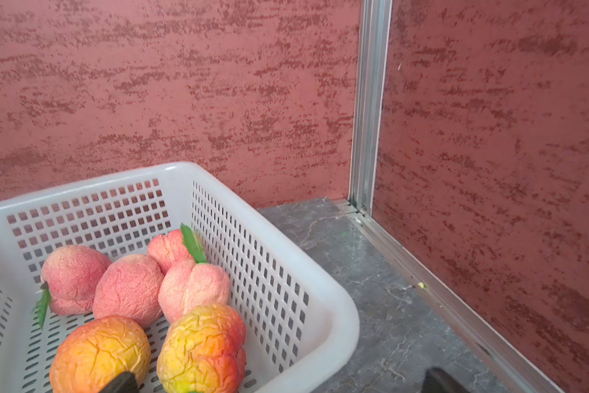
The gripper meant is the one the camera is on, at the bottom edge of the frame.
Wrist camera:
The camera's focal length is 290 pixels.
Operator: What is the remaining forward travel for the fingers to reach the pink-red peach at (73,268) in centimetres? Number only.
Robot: 17.2
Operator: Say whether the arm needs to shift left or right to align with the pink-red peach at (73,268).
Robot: left
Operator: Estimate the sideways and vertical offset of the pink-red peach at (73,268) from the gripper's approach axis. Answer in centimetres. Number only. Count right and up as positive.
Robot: (-19.9, -7.7)
